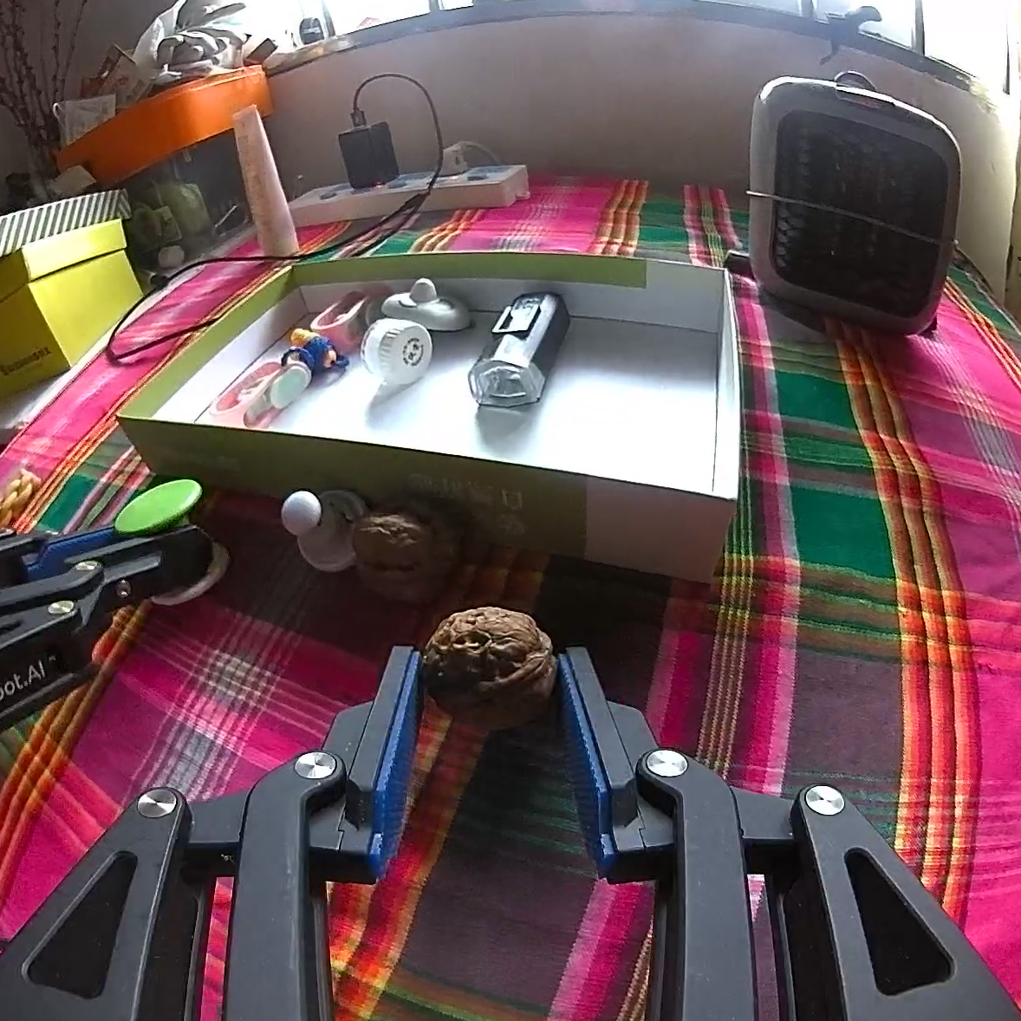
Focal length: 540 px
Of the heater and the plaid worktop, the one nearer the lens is the plaid worktop.
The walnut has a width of 28 mm.
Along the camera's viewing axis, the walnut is 105 mm out.
